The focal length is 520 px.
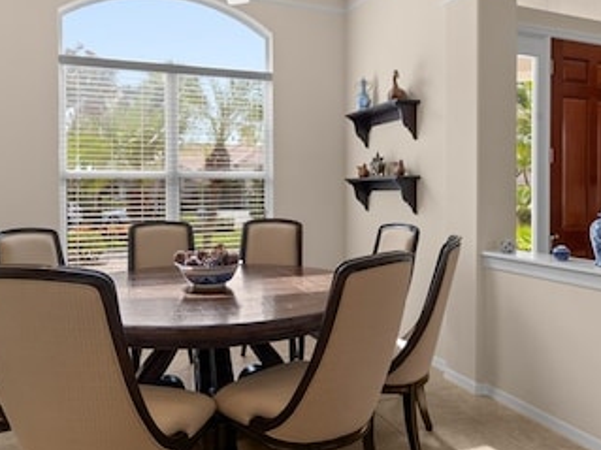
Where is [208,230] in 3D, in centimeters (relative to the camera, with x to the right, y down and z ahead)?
(-84, 4, 471)

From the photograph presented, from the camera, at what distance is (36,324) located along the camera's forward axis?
1.40 metres

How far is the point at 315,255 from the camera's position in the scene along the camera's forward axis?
4.89 m

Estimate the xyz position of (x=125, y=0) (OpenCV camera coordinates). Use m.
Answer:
(-1.49, -1.91, 4.31)

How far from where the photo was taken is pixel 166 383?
2.65 metres

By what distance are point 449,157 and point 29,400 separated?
266 cm

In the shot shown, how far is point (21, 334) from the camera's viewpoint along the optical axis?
142cm

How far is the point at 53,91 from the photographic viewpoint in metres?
4.05

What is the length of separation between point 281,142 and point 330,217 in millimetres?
861

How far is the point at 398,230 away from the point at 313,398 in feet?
4.93

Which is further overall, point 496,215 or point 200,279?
point 496,215

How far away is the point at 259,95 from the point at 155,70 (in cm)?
94

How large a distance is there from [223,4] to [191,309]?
3367 mm

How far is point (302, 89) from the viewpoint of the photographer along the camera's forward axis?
4798mm

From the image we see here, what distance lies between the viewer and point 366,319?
1.71 meters

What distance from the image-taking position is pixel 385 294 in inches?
68.6

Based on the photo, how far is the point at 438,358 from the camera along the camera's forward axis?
3.57 metres

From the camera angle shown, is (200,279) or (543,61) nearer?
(200,279)

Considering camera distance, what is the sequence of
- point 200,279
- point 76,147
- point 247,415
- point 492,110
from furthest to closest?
1. point 76,147
2. point 492,110
3. point 200,279
4. point 247,415

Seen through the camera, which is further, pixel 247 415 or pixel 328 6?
pixel 328 6

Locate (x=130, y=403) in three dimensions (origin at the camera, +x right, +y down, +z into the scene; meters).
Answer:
(-0.49, 0.51, 1.52)

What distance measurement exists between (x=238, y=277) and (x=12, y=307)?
154cm

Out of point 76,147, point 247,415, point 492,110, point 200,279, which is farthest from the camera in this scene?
point 76,147
